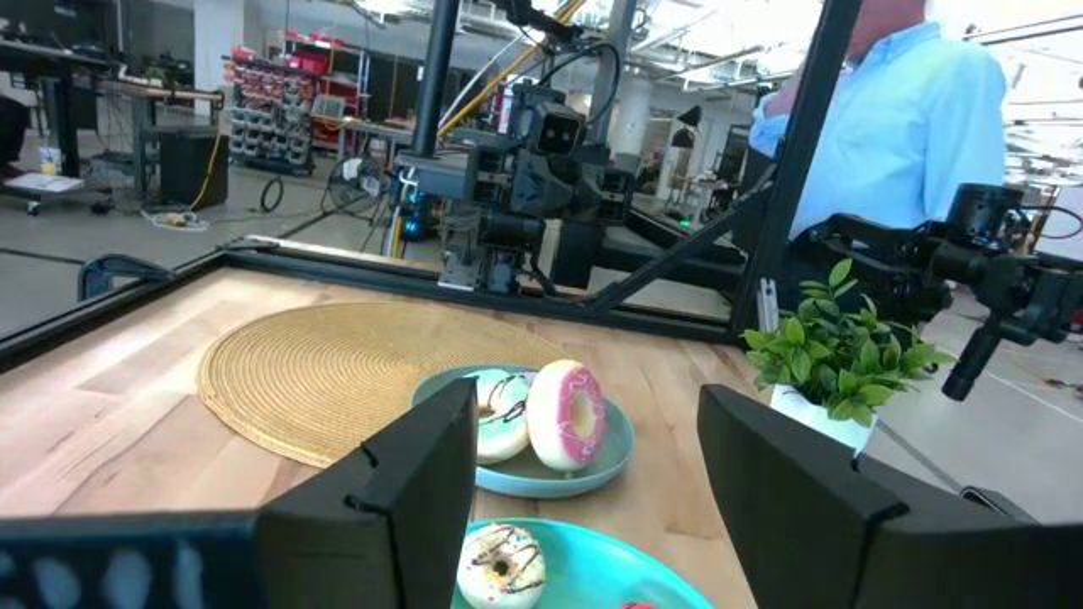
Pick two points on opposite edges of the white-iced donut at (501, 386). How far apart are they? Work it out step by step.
Real size ≈ 7.0 cm
Opposite edges: (497, 371), (507, 458)
Size in the image = √((507 − 497)² + (458 − 371)²) = 88 px
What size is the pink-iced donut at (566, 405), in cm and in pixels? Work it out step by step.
Real size ≈ 8.0 cm
Opposite edges: (566, 361), (566, 471)
Size in the image = 471 − 361 = 110 px
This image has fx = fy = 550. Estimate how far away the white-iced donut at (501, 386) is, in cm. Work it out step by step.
Depth = focal length × real size / size in the image = 550 × 7.0 / 88 = 43.8 cm
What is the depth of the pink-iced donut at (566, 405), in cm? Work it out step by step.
Depth = focal length × real size / size in the image = 550 × 8.0 / 110 = 40.0 cm
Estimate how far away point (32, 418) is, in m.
0.378
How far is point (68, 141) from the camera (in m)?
3.146
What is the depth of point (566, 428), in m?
0.392
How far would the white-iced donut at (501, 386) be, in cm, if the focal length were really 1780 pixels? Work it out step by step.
Depth = focal length × real size / size in the image = 1780 × 7.0 / 88 = 141.6 cm
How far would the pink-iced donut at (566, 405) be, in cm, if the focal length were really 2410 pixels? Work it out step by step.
Depth = focal length × real size / size in the image = 2410 × 8.0 / 110 = 175.3 cm
